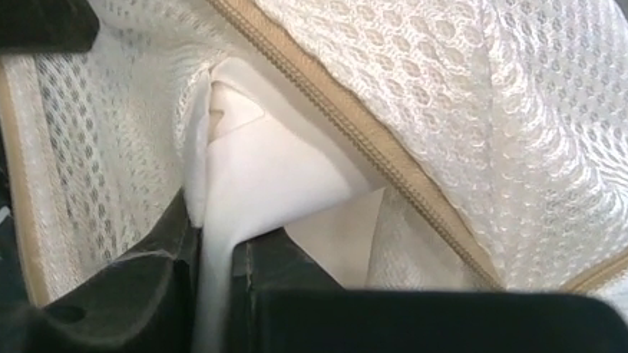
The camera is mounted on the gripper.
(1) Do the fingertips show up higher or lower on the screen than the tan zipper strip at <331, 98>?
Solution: Lower.
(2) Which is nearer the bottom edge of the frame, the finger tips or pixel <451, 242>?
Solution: Pixel <451, 242>.
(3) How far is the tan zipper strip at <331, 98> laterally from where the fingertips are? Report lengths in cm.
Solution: 2.3 cm to the right.
